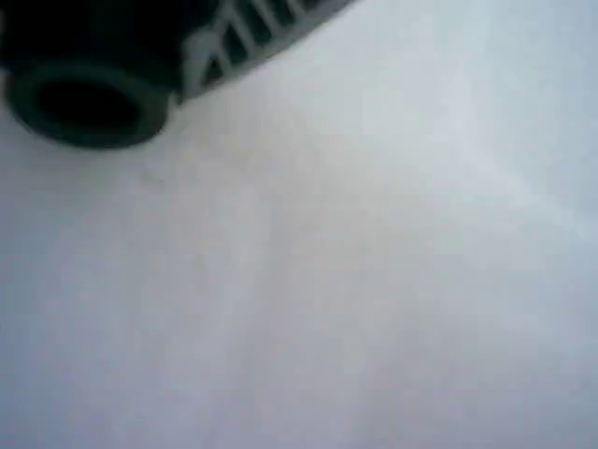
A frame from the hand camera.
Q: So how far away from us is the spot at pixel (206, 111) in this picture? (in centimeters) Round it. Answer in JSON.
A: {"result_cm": 14}
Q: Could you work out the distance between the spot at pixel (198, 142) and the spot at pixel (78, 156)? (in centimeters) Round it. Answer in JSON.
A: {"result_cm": 4}
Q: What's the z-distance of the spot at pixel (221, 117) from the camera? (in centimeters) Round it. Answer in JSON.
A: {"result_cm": 14}
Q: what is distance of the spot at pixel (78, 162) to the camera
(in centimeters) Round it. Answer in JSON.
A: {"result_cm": 15}
